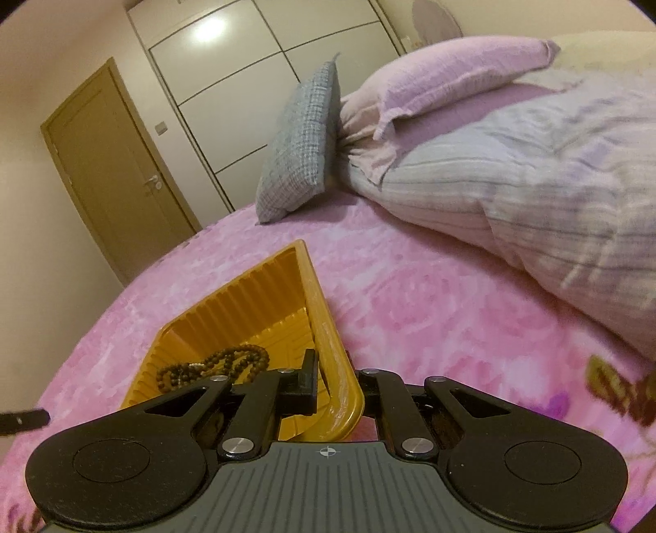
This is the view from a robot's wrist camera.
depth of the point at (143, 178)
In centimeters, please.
190.9
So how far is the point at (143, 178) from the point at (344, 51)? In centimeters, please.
178.6
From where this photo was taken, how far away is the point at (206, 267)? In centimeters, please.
75.8
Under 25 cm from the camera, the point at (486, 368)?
yep
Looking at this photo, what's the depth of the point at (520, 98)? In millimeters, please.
396
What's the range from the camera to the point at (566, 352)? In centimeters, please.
13.7
